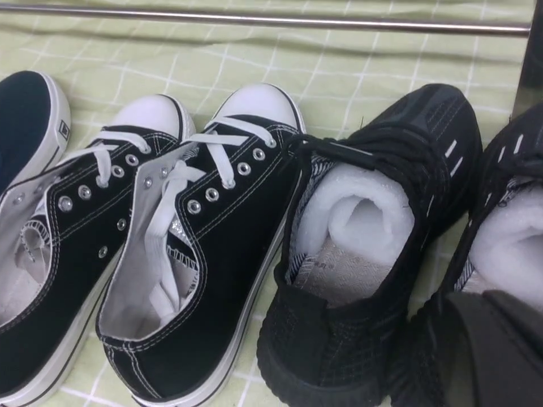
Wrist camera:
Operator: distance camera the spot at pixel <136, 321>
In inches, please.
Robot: 12.0 in
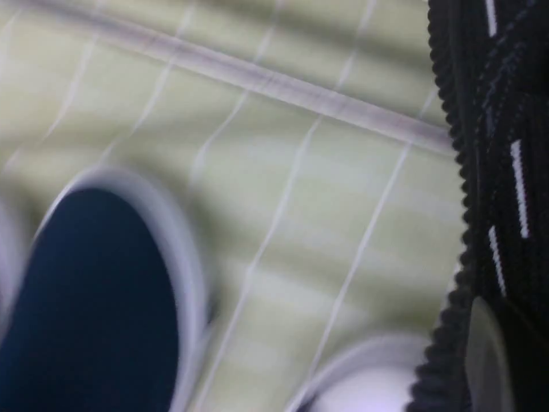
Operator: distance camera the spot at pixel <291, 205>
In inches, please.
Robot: 10.2 in
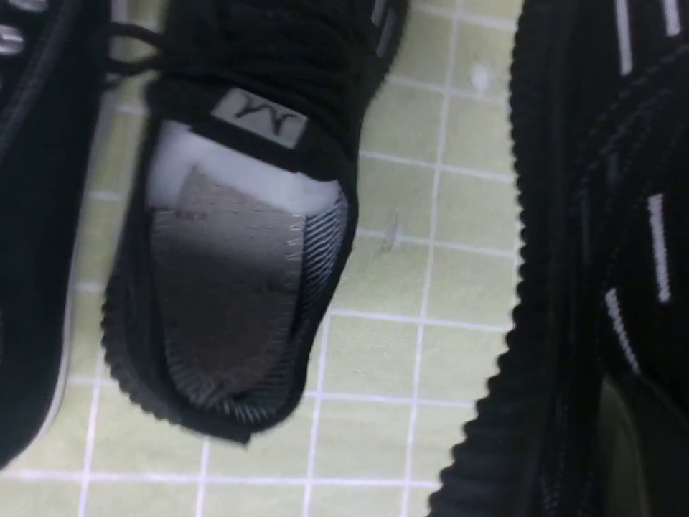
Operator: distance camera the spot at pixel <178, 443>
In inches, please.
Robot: 11.8 in
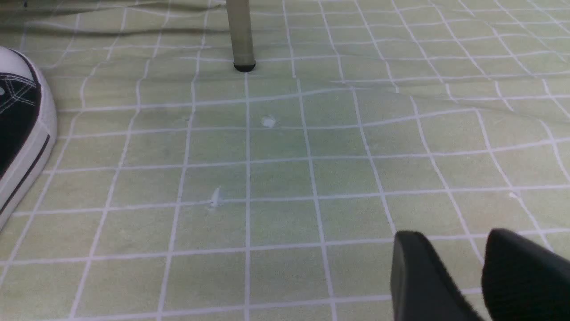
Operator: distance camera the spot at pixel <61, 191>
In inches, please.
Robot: 11.6 in
